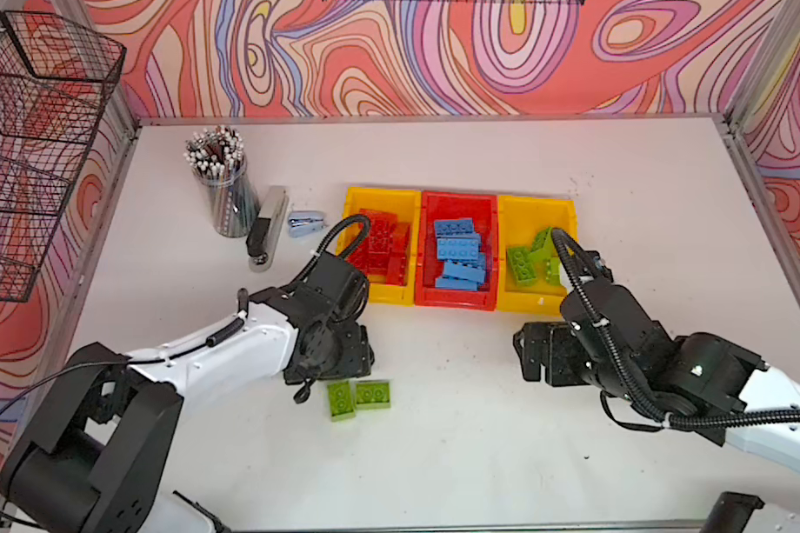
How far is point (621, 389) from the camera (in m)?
0.615
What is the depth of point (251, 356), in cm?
58.4
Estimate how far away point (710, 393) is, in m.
0.533
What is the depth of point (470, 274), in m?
0.977
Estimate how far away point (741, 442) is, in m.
0.527
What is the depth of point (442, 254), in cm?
100.0
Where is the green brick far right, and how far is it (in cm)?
(523, 261), 101.3 cm
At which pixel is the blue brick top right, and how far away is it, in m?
(452, 236), 1.038 m
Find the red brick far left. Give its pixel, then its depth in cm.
(395, 241), 99.6 cm
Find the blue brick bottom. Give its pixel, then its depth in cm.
(462, 274), 97.5 cm
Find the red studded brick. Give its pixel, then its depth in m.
(398, 267), 0.988 m
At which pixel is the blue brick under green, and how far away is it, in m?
(467, 253), 0.998 m
